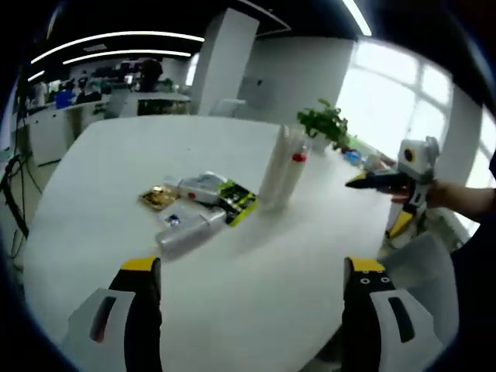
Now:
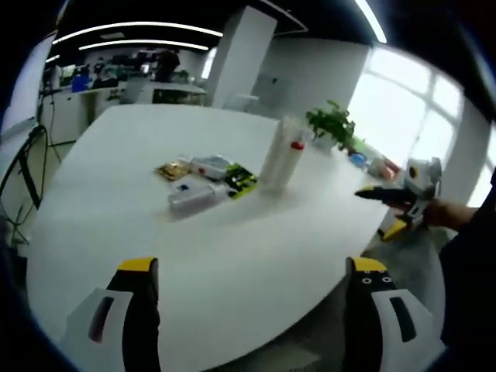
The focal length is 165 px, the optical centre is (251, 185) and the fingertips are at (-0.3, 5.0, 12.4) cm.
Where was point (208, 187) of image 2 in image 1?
[200, 217]
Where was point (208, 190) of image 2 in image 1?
[201, 221]
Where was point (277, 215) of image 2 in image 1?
[281, 238]
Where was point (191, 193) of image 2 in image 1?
[182, 227]
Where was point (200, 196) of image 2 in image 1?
[193, 230]
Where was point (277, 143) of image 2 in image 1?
[277, 157]
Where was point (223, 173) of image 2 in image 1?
[216, 196]
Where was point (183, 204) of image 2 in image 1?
[174, 244]
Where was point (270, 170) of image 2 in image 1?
[271, 187]
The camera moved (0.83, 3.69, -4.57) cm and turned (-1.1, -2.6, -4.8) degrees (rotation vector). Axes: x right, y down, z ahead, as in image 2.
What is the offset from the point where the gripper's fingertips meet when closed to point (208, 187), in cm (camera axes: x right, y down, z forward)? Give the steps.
Match in image 1: (200, 217)
Lens distortion: too large to triangulate
Depth ≈ 30.1 cm
Right of the camera ≈ -8.2 cm
Down from the camera ≈ 0.3 cm
From the fingertips = (right, down, depth) - fingertips = (-8.2, 0.3, 30.1) - (-0.3, 5.0, 12.4) = (-7.9, -4.7, 17.7) cm
Between the fingers? no
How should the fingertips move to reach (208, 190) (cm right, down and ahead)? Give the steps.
Match in image 1: (201, 221)
Lens distortion: too large to triangulate
Depth ≈ 29.5 cm
Right of the camera ≈ -8.0 cm
Down from the camera ≈ 0.8 cm
From the fingertips = (right, down, depth) - fingertips = (-8.0, 0.8, 29.5) - (-0.3, 5.0, 12.4) = (-7.7, -4.2, 17.1) cm
Between the fingers? no
